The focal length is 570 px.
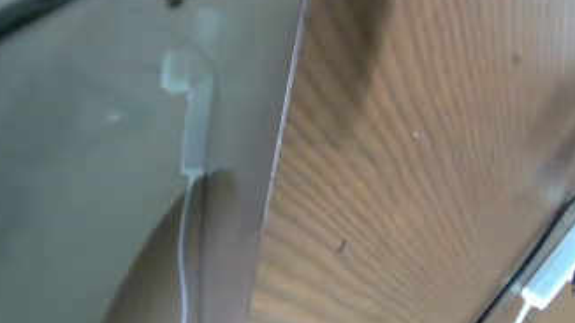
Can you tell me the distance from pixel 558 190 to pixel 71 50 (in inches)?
16.58

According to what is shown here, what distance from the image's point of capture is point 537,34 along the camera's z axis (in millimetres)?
189

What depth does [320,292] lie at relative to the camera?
0.575ft

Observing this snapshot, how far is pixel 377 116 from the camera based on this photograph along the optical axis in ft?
0.448

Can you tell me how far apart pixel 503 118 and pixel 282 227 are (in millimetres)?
119

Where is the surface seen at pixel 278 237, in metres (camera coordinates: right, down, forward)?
(-0.002, 0.018, 0.133)

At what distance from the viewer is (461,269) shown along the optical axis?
323mm

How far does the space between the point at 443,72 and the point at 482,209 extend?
0.468 ft

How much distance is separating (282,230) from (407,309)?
168mm

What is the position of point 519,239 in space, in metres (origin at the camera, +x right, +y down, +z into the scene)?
(0.168, 0.057, 0.420)

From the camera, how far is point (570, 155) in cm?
37.5

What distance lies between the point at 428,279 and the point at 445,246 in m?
0.023

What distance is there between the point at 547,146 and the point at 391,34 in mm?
217

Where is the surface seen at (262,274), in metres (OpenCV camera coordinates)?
(-0.006, 0.027, 0.136)

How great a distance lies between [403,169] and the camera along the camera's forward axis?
0.552 ft

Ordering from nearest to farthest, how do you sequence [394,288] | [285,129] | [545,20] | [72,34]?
[72,34] → [285,129] → [545,20] → [394,288]

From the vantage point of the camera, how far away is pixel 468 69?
6.38 inches

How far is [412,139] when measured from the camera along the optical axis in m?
0.161

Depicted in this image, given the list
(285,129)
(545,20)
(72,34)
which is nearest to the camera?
(72,34)

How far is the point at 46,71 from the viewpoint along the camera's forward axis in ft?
0.196

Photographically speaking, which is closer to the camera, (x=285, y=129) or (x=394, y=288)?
(x=285, y=129)
